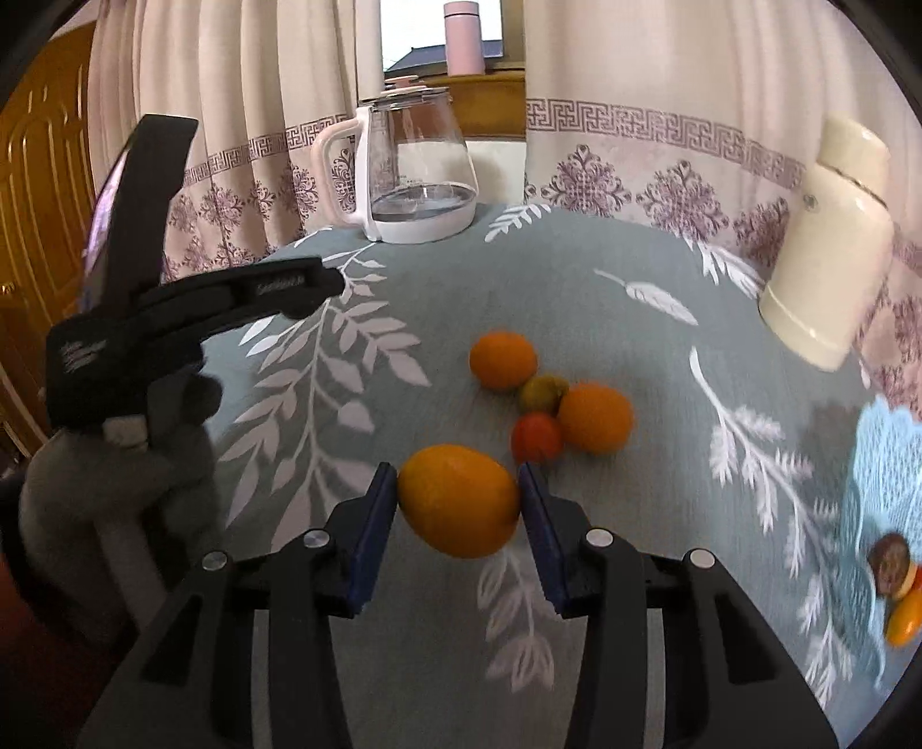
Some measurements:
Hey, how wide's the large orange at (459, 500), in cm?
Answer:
Best guess: 4.3 cm.
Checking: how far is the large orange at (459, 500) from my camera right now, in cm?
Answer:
10.6 cm, roughly.
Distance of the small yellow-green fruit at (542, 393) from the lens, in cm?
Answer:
About 18.7 cm from the camera.
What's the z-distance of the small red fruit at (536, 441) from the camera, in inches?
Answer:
I'd say 6.5 in.
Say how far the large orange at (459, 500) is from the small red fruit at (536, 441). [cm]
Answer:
Close to 7.1 cm.
